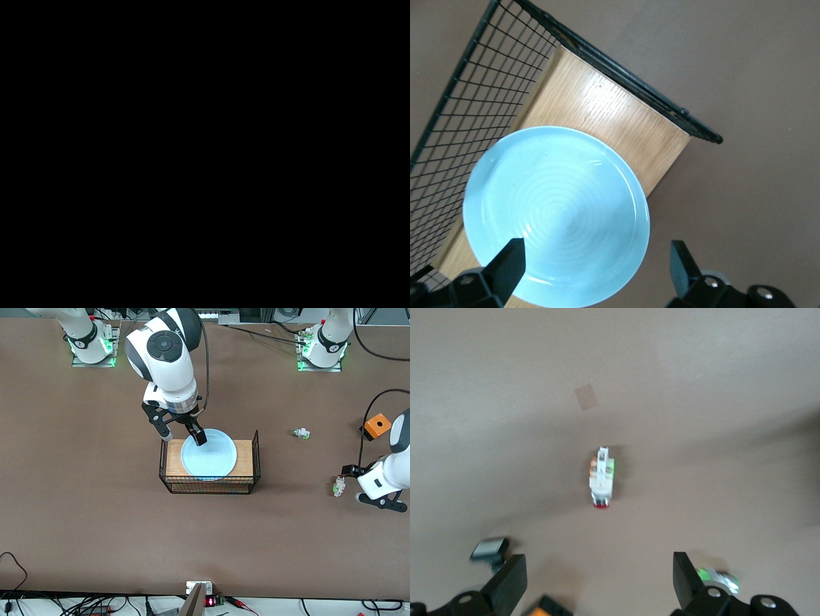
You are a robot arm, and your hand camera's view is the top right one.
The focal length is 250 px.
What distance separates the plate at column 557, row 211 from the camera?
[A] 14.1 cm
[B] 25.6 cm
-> [B] 25.6 cm
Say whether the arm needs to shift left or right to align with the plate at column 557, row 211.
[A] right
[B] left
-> [B] left
